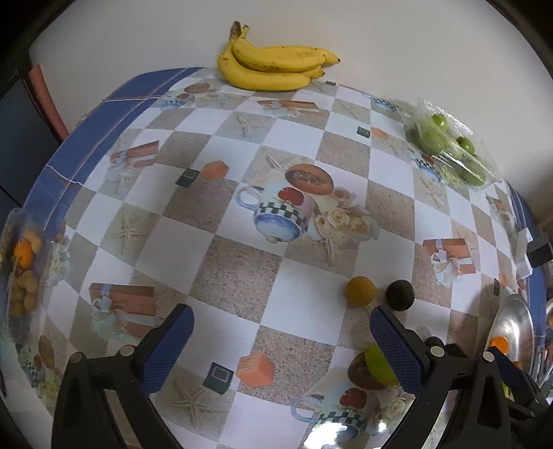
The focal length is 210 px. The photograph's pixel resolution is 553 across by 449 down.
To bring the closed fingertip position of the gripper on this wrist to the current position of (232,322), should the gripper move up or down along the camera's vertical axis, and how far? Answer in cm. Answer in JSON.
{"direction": "down", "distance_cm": 3.0}

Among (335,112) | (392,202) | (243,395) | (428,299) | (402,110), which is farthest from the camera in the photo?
(402,110)

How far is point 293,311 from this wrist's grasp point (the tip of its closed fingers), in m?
0.046

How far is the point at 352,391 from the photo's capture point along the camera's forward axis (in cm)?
14.3

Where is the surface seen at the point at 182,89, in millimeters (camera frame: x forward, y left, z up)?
(296, 188, 294)

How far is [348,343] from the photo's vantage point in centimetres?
16.1

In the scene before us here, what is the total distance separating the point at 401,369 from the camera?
7.0 cm

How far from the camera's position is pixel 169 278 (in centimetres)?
17.2

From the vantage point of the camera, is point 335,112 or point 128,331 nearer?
point 128,331

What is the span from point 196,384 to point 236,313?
0.241 feet

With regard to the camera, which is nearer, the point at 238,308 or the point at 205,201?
the point at 238,308

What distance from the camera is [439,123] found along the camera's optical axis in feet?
0.847

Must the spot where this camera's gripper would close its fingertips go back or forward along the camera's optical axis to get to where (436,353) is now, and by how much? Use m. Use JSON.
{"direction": "back", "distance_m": 0.070}

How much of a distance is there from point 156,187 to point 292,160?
160 mm

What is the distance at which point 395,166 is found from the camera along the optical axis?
0.240m

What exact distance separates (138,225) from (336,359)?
0.232 m

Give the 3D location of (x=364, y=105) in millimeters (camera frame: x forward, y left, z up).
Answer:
(301, -151, 246)

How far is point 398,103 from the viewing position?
1.041 ft

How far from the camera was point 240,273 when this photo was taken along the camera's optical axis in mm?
179

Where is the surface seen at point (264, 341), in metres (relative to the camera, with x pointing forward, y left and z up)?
(0.159, 0.013, -0.079)

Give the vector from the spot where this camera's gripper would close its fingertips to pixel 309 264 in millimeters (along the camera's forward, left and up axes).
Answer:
(56, -26, 16)

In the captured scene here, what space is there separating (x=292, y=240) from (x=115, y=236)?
0.628ft

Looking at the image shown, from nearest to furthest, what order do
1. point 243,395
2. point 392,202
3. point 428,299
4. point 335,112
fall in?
point 243,395
point 428,299
point 392,202
point 335,112

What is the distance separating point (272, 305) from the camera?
17.1 cm

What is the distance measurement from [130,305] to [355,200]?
0.823ft

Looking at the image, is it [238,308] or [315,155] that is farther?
[315,155]

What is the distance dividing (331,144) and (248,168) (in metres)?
0.112
